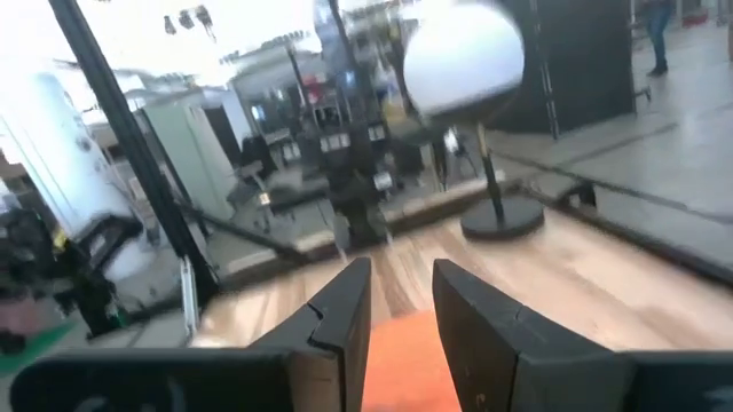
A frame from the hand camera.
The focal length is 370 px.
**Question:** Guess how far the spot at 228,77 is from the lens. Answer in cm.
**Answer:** approx. 413.1 centimetres

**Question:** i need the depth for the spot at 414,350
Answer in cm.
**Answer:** approx. 38.0 centimetres

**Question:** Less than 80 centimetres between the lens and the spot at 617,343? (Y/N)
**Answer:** Y

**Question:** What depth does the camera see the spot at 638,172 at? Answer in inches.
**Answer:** approx. 110.6 inches

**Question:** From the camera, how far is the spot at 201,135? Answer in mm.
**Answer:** approx. 4367 millimetres

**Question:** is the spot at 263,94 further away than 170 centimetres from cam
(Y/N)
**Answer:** Y

